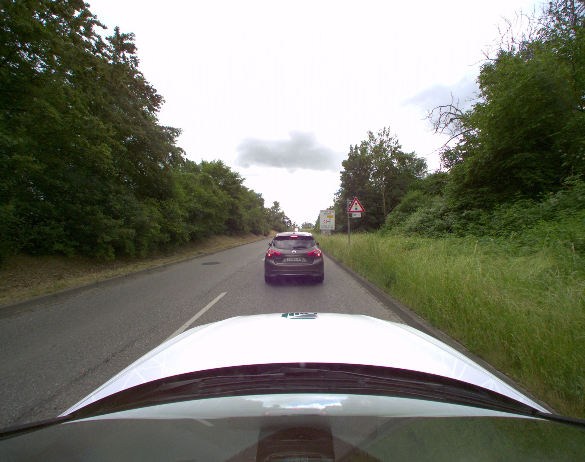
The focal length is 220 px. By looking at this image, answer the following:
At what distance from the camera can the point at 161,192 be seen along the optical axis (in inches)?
489

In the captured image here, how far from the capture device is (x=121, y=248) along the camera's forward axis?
390 inches

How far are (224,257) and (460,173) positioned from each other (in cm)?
1459

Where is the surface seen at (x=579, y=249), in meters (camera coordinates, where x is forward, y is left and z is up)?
(5.09, -6.58, -0.46)

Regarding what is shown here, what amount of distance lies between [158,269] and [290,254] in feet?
19.1

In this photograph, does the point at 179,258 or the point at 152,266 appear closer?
the point at 152,266

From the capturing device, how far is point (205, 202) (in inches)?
610

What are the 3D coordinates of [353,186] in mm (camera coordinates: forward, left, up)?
(31576, -8167, 6082)

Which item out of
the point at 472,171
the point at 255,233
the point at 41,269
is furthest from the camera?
the point at 255,233

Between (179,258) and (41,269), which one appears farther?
(179,258)

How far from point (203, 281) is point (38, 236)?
5.39 metres

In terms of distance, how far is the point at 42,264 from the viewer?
21.9 ft

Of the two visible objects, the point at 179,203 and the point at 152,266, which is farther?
the point at 179,203

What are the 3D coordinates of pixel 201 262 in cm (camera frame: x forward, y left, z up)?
(1063, 461, -158)

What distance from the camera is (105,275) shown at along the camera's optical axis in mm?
6652

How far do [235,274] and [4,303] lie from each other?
4.92 metres

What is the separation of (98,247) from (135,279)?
9.87 ft

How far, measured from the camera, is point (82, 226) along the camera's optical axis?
298 inches

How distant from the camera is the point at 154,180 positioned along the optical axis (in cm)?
1130

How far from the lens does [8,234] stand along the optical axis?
19.2 ft

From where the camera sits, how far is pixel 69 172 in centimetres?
753

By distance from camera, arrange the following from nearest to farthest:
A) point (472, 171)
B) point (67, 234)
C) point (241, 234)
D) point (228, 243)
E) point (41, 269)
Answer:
point (41, 269), point (67, 234), point (472, 171), point (228, 243), point (241, 234)

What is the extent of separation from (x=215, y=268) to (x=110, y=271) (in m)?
3.30
